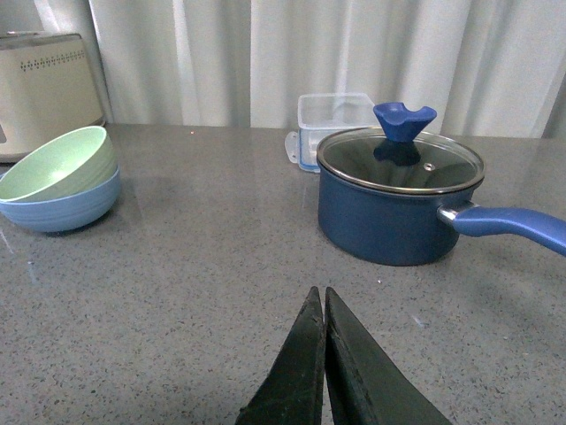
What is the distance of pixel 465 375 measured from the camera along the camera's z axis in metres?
0.245

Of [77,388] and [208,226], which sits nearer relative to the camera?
[77,388]

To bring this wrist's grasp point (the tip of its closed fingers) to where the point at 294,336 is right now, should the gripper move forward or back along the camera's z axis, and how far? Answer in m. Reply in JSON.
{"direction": "back", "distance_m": 0.022}

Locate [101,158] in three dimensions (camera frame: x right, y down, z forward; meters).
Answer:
(-0.196, -0.063, 0.378)

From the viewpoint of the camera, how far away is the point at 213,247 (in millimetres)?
380

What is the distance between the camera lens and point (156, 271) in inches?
13.60

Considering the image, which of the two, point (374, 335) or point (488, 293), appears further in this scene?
point (488, 293)

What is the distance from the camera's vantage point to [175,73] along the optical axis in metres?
0.714

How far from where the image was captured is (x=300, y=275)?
0.338m

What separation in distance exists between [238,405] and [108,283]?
0.593ft

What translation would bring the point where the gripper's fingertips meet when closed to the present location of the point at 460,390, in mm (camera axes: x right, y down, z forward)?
(112, 95, 136)

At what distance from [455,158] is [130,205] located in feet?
1.283

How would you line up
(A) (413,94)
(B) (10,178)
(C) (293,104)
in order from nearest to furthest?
(B) (10,178)
(A) (413,94)
(C) (293,104)

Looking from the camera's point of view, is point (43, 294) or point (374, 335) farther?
point (43, 294)

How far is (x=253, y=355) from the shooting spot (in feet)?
0.855

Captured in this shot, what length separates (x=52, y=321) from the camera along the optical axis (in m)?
0.292

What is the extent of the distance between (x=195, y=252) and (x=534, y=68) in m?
0.683

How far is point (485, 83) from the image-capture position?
26.42 inches

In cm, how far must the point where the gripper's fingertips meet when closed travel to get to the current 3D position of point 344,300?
22.0

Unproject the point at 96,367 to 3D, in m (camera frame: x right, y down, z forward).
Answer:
(-0.135, 0.110, 0.253)

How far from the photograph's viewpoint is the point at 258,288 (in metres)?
0.324

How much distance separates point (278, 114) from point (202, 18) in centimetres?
22.3

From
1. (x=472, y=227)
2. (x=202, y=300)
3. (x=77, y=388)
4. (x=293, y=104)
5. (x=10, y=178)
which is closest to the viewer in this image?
(x=77, y=388)

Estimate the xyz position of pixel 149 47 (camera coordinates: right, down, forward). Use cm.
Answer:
(-26.6, -33.8, 69.7)

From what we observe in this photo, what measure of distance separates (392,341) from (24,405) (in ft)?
0.852

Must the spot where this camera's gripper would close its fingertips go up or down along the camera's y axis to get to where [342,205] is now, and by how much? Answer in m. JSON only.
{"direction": "up", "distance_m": 0.033}

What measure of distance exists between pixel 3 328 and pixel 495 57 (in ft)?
2.665
